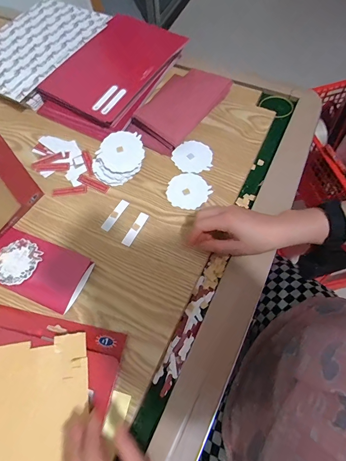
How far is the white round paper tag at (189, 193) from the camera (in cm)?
49.9
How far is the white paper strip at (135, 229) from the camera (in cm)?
47.3
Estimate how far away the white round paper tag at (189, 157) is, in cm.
52.8
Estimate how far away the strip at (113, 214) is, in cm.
48.5
